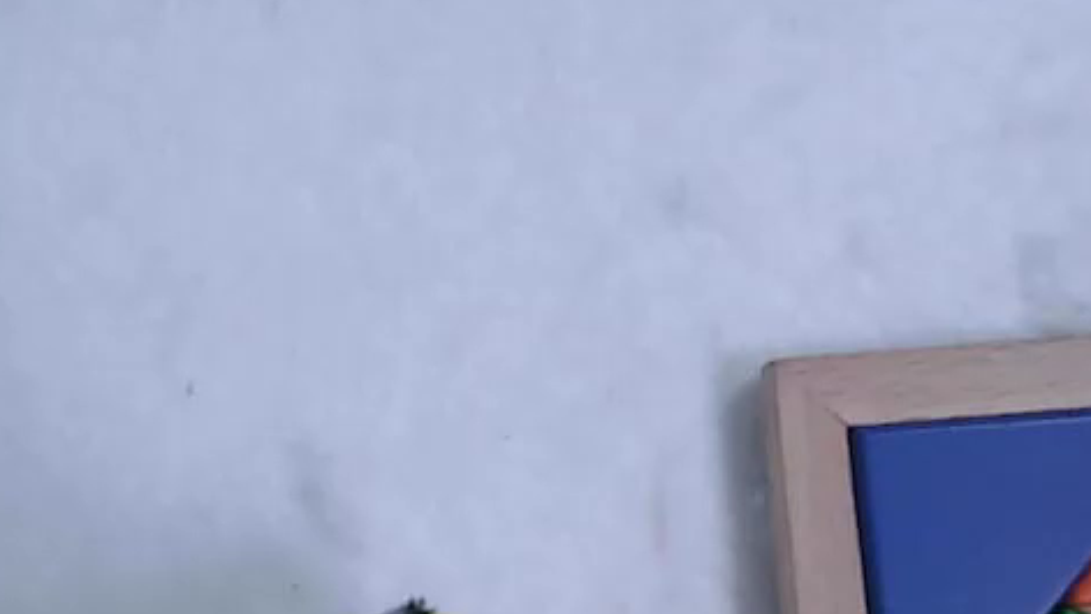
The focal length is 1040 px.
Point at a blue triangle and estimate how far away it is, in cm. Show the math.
Location: (983, 513)
Endpoints: (856, 432), (1057, 599)
Size in pixels = sqrt((1057 - 856)^2 + (599 - 432)^2) = 261 px
Physical size: about 3.3 cm
Depth = focal length * physical size / size in pixels = 1040 * 3.3 / 261 = 13.1 cm
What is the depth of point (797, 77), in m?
0.15
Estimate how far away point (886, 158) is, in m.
0.15
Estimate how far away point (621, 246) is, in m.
0.15
